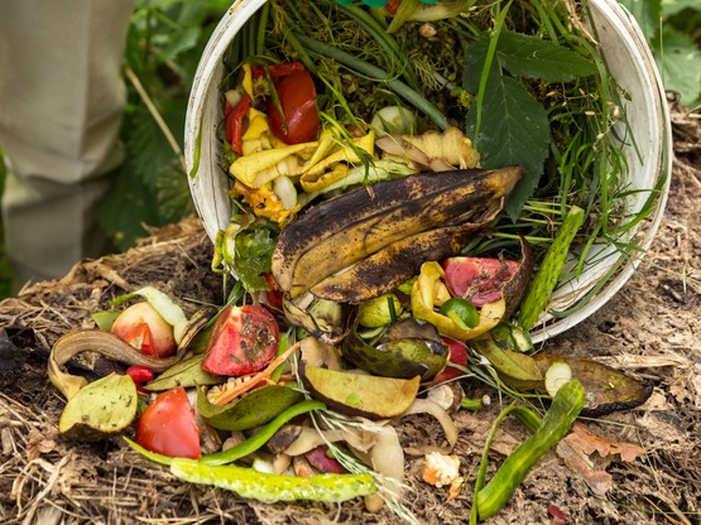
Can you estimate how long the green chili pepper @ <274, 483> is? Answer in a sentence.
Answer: The true length of the green chili pepper @ <274, 483>, not its pixel size, is 11.4cm.
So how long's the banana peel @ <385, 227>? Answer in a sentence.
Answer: Tip to tip, the banana peel @ <385, 227> measures about 16.9cm.
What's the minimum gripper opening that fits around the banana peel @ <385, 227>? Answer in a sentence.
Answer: The span of the banana peel @ <385, 227> from edge to edge is 6.1cm.
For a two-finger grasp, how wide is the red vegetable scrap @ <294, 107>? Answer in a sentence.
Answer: In reality, the red vegetable scrap @ <294, 107> is 3.1cm wide.
